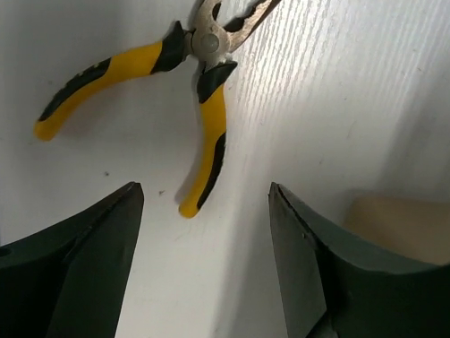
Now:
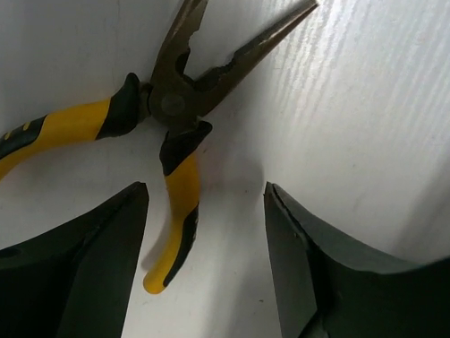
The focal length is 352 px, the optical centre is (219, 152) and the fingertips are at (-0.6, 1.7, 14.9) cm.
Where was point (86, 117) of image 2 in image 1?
[143, 56]
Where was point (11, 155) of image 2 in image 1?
[84, 88]
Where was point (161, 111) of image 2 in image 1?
[200, 49]
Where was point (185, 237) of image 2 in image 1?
[216, 160]
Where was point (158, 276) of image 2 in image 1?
[192, 200]
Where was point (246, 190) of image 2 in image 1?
[262, 123]
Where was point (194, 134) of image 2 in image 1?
[224, 67]
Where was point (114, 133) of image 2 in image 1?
[165, 68]
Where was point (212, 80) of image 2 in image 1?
[237, 25]
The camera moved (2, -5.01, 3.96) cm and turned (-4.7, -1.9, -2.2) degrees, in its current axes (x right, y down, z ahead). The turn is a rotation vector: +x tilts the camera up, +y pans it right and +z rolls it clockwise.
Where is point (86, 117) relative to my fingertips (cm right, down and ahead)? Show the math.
In image 1: (143, 56)
Lens distortion: small
With the camera's turn undone = (143, 56) rotated by (4.7, 1.9, 2.2) degrees = (158, 22)
Parallax in y = 22 - 117 = -95 px
Pixels from centre = 22 - 152 = -130 px
Depth = (focal length * move down - pixels from centre * move ahead) / parallax = (352 * (-5.01) - (-130) * 3.96) / (-95) = (-1763.52 - (-514.8)) / (-95) = -1248.72 / (-95) = 13.1 cm
Right of the camera = (x - centre x) * depth / focal length = (86 - 219) * 13.1 / 352 = -4.9 cm
Down from the camera = (y - centre y) * depth / focal length = (117 - 152) * 13.1 / 352 = -1.3 cm
From the fingertips = (right, down, depth) - fingertips = (-4.9, -1.3, 13.1) - (-0.6, 1.7, 14.9) = (-4.3, -3.0, -1.8) cm
If I closed now, would that point be between the fingertips? no
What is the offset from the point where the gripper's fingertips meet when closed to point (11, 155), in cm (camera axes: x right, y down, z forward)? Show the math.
In image 1: (84, 88)
Lens distortion: small
With the camera's turn undone = (84, 88) rotated by (4.7, 1.9, 2.2) degrees = (98, 54)
Parallax in y = 54 - 155 = -101 px
Pixels from centre = 54 - 152 = -98 px
Depth = (focal length * move down - pixels from centre * move ahead) / parallax = (352 * (-5.01) - (-98) * 3.96) / (-101) = (-1763.52 - (-388.08)) / (-101) = -1375.44 / (-101) = 13.6 cm
Right of the camera ~ -8.2 cm
Down from the camera ~ 0.1 cm
From the fingertips = (right, down, depth) - fingertips = (-8.2, 0.1, 13.6) - (-0.6, 1.7, 14.9) = (-7.6, -1.6, -1.3) cm
If I closed now, would that point be between the fingertips? no
